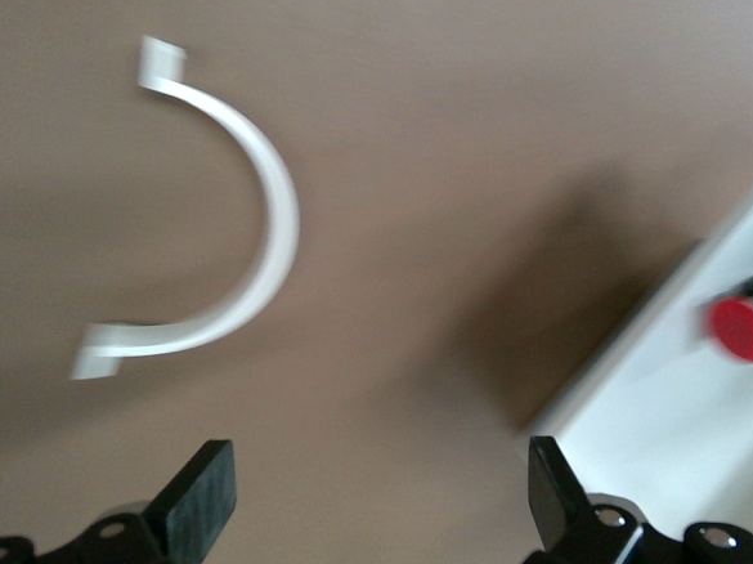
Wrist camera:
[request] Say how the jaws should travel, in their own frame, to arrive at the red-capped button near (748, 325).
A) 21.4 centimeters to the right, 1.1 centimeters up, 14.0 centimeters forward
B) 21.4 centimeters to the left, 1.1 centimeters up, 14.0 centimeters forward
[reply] A
